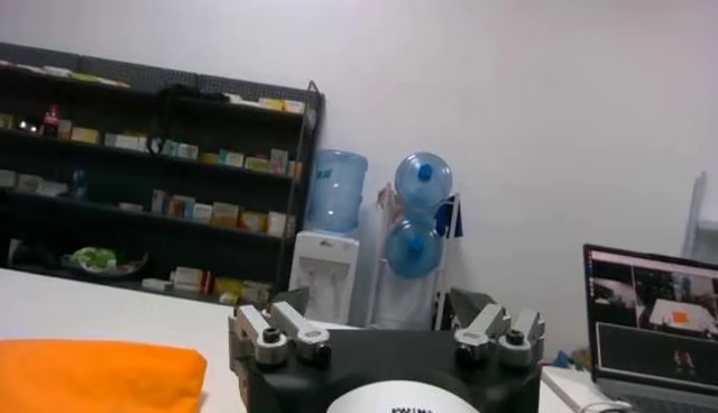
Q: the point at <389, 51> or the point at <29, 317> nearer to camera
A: the point at <29, 317>
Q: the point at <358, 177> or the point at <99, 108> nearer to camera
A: the point at <358, 177>
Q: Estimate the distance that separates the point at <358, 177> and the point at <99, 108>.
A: 1.58 m
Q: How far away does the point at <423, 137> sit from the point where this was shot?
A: 2.07 m
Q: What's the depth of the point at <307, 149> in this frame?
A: 2.06 m
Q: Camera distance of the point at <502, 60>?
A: 2.05 m
